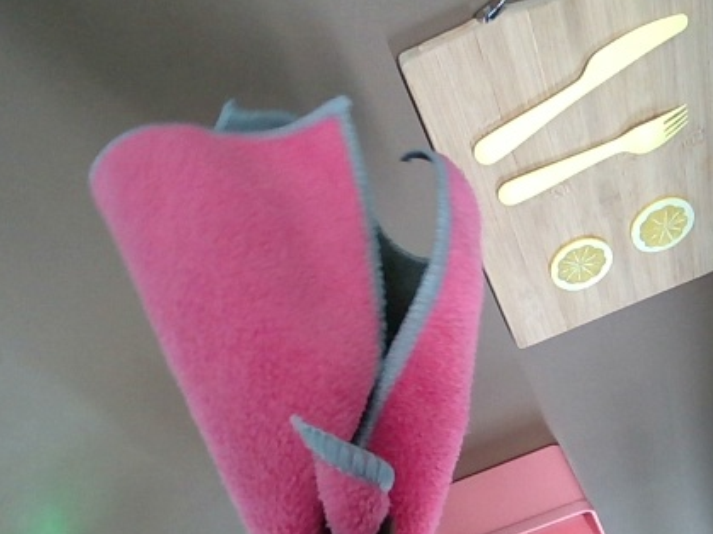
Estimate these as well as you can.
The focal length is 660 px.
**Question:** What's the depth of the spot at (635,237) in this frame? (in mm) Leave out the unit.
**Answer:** 590

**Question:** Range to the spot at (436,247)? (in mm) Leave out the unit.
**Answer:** 186

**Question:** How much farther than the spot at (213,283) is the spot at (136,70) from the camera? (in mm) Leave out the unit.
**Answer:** 276

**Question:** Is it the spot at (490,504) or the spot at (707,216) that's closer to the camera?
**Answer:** spot at (707,216)

